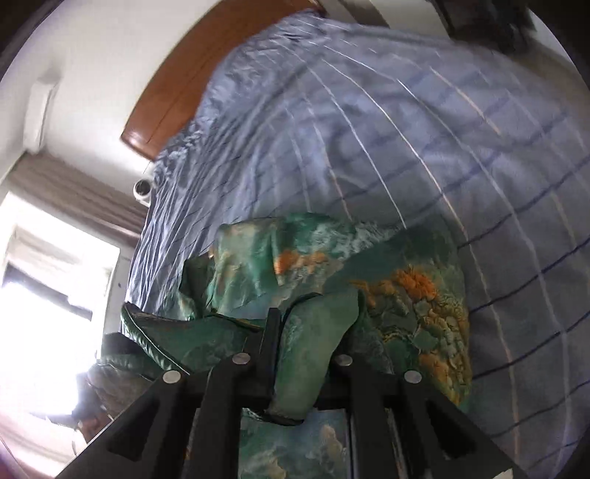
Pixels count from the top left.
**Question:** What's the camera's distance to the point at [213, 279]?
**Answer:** 12.6 inches.

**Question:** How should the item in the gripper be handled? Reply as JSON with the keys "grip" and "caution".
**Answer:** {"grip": "pinch a fold of the fabric gently but firmly", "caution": "move slowly so the cloth doesn't snag or bunch up"}

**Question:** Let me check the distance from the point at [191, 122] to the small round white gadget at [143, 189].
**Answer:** 37.9 inches.

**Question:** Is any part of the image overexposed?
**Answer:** Yes, the window at the left.

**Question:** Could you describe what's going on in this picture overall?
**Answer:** A gripper is holding part of a green patterned cloth with orange details above a bed. The bed has a grey-blue cover with crossing lines, and a brown headboard and a bright window with curtains are visible behind it.

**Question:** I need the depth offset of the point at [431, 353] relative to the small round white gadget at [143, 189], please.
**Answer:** -66.4 inches.

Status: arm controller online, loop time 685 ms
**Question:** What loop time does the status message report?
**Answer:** The reported loop time is 685 ms.

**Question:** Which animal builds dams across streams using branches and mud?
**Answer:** The beaver.

